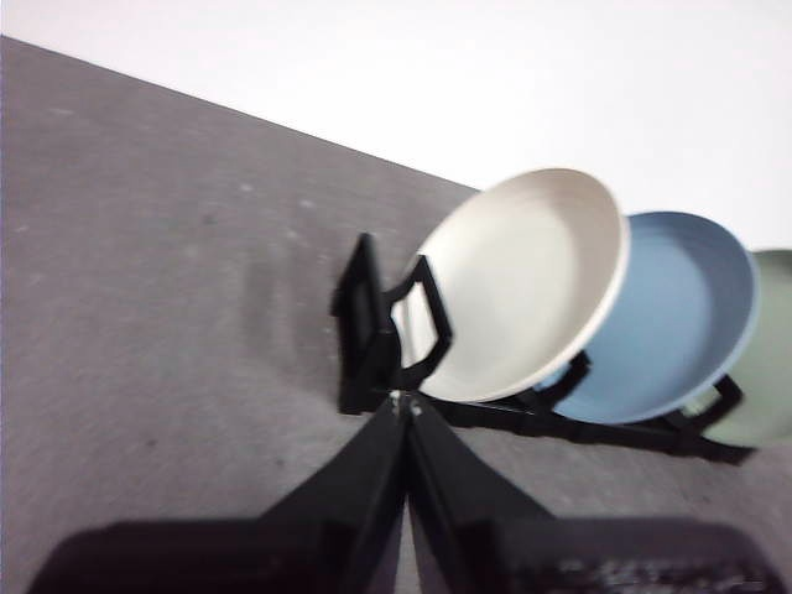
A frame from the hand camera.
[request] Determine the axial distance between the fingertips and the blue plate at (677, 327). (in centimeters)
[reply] The blue plate at (677, 327): 29.6 cm.
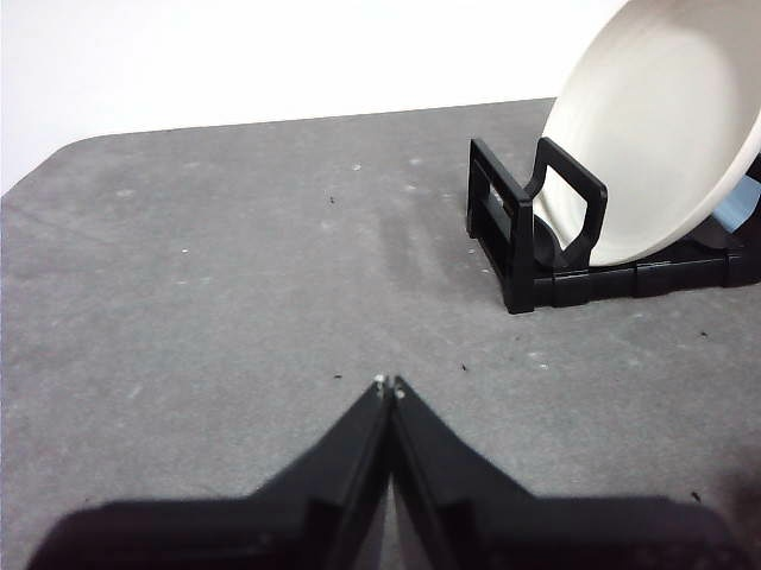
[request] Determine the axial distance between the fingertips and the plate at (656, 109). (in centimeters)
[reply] The plate at (656, 109): 27.6 cm.
